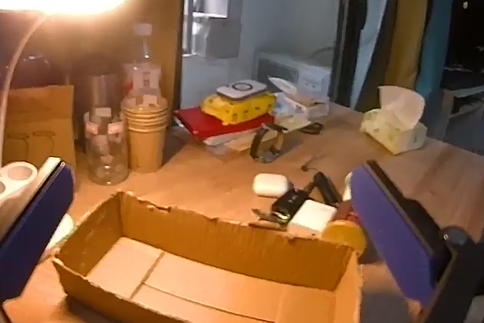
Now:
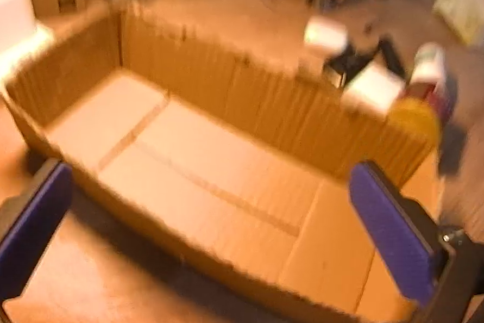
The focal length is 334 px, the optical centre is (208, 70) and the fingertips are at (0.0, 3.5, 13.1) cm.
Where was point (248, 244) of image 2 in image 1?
out of view
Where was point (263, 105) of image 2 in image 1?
[231, 247]
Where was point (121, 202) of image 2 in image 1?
[148, 311]
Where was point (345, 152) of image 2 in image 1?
[294, 267]
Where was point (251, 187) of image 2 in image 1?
[235, 300]
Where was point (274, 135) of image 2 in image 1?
[242, 266]
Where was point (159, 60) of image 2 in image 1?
[152, 227]
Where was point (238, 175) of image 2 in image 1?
[224, 294]
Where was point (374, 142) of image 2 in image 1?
[311, 256]
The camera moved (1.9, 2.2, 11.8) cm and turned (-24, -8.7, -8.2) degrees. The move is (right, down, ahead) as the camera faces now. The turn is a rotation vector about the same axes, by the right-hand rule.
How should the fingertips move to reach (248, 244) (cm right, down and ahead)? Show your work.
In image 1: out of view, so can't triangulate
Depth by eye ~ 19.0 cm
Right of the camera ~ 2.5 cm
Down from the camera ~ 10.9 cm
From the fingertips = (right, down, depth) - fingertips = (2.5, 10.9, 19.0) - (0.0, 3.5, 13.1) = (2.5, 7.4, 5.9) cm
Would the fingertips close on that exact spot? no
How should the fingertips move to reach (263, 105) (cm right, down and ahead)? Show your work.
In image 1: (231, 247)
Lens distortion: too large to triangulate
Depth by eye ~ 23.4 cm
Right of the camera = (x - centre x) * depth / focal length = (263 - 208) * 23.4 / 334 = 3.9 cm
Down from the camera = (y - centre y) * depth / focal length = (105 - 70) * 23.4 / 334 = 2.5 cm
From the fingertips = (right, down, depth) - fingertips = (3.9, 2.5, 23.4) - (0.0, 3.5, 13.1) = (3.9, -1.0, 10.3) cm
Would the fingertips close on that exact spot? no
